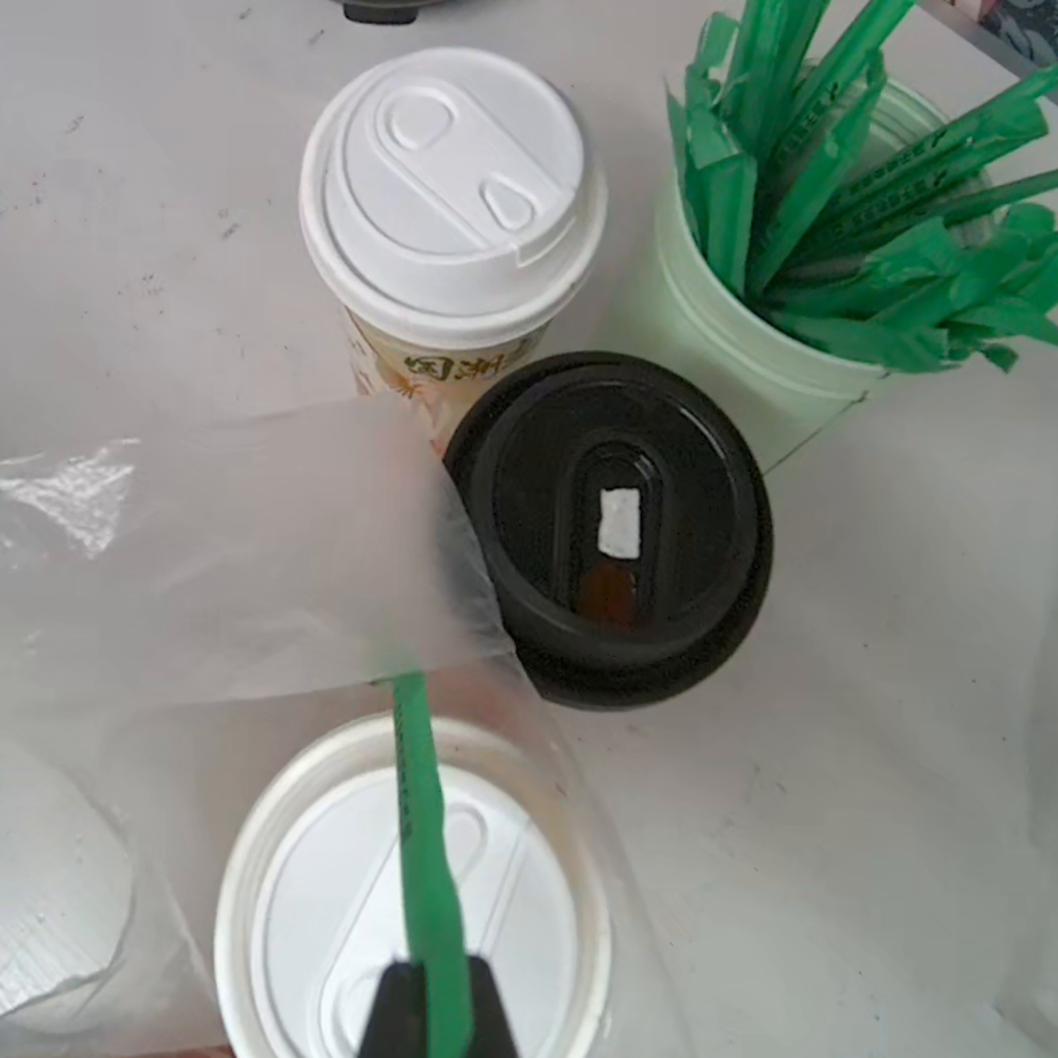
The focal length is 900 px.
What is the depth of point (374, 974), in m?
0.19
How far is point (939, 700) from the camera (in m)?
0.40
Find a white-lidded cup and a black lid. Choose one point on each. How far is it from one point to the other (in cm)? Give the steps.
White-lidded cup: pixel (455, 200), depth ≈ 24.6 cm
Black lid: pixel (589, 423), depth ≈ 23.1 cm
Gap across the image ≈ 6.7 cm
Depth gap = 24.6 − 23.1 = 1.5 cm
Distance = √(gap across the image² + depth gap²) = √(6.7² + 1.5²) = 6.9 cm
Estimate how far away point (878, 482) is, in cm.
42.7
